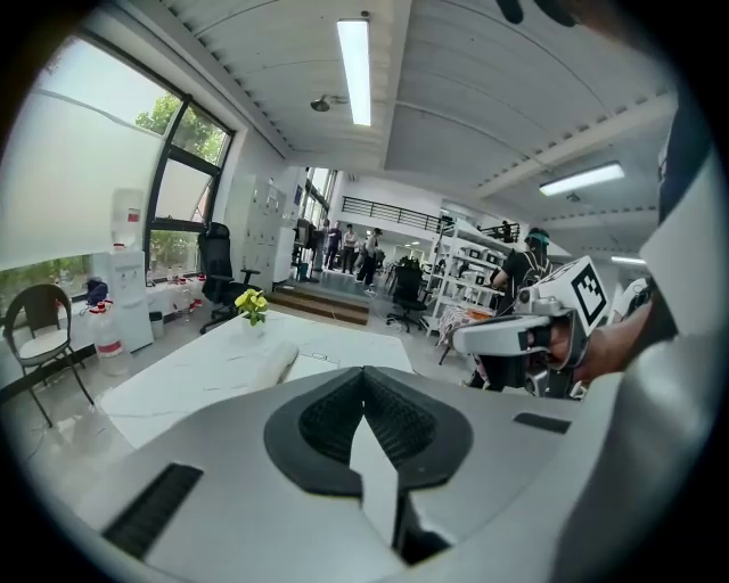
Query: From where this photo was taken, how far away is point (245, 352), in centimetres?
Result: 44 cm.
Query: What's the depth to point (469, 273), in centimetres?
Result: 283 cm.
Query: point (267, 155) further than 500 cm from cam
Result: No.
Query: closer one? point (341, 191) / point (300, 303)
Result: Point (300, 303).
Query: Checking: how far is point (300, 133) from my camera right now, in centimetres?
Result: 223 cm.
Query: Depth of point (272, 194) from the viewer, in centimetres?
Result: 228 cm.
